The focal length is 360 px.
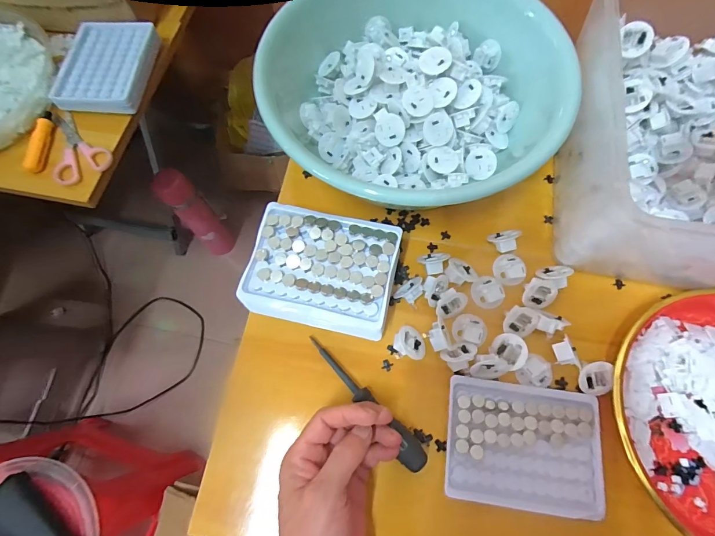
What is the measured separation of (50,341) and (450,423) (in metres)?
0.73

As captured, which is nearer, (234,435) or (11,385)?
(234,435)

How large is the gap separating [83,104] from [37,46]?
104mm

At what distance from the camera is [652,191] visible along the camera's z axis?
14.40 inches

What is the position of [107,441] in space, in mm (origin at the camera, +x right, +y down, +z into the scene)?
(-479, 334, 688)

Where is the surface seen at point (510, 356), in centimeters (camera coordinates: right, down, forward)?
(14.1, 8.2, 33.0)

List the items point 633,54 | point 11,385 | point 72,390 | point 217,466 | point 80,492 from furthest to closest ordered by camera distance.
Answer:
point 11,385 > point 72,390 > point 80,492 > point 633,54 > point 217,466

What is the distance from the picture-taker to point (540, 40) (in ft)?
1.18

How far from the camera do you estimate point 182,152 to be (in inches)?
27.63

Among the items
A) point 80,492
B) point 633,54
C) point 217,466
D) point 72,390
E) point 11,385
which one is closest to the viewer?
point 217,466

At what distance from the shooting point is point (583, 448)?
1.008ft

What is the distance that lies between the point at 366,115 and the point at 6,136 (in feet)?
1.28

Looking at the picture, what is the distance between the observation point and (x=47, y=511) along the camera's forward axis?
450 mm

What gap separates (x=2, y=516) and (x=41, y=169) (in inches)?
16.27

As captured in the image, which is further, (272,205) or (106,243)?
(106,243)

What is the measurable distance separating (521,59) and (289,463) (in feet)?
1.45

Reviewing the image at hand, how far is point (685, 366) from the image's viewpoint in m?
0.31

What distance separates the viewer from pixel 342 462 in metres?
0.25

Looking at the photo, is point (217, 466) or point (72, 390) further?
point (72, 390)

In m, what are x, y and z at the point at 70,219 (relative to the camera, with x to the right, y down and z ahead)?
(-0.602, -0.102, 0.753)

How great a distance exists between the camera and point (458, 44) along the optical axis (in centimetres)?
38.3

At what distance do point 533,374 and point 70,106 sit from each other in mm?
568

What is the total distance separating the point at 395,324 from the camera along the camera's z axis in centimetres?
35.1
